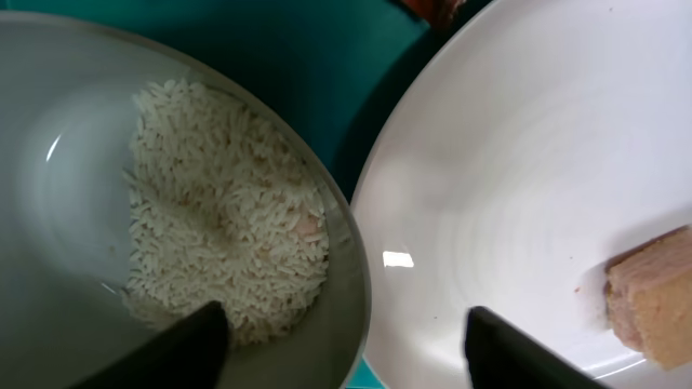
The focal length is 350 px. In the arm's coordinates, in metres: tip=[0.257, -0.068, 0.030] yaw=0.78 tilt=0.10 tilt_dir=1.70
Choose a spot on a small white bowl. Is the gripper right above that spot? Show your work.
Small white bowl: at (65, 216)
Spot straight below the gripper: (343, 319)
Offset right in the image ≈ -0.091 m
Offset up in the image ≈ 0.016 m
Image right, in the arm's axes = (cos(yaw), sin(yaw)) = (cos(0.78), sin(0.78)) = (0.711, 0.703)
Image up, in the arm's axes = (-sin(yaw), cos(yaw)) = (-0.703, 0.711)
Move = offset right × image right + offset up × image up = -0.091 × (0.711, 0.703) + 0.016 × (-0.703, 0.711) = (-0.076, -0.053) m
New position = tip + move = (0.257, -0.068) + (-0.076, -0.053) = (0.181, -0.121) m
Length of the move = √((-0.076)² + (-0.053)²) = 0.093 m
Lined up (within 0.02 m)? 0.093 ≥ 0.02, so no
